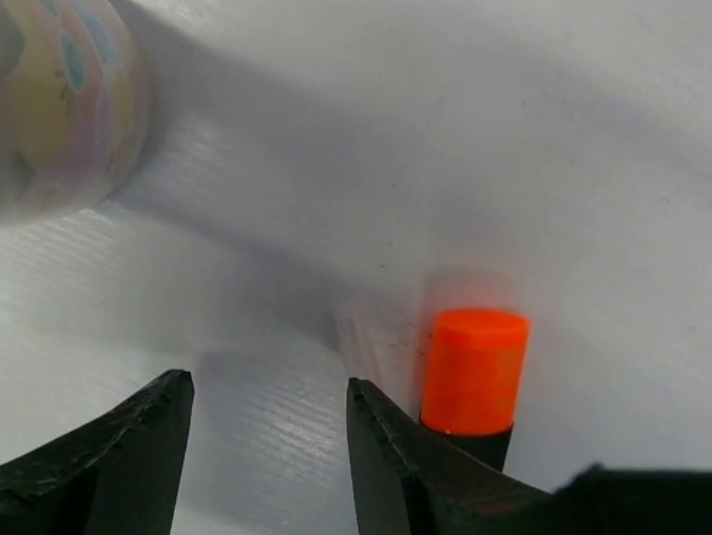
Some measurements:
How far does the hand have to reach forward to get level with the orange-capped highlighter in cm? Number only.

0.8

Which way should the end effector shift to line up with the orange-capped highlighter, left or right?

right

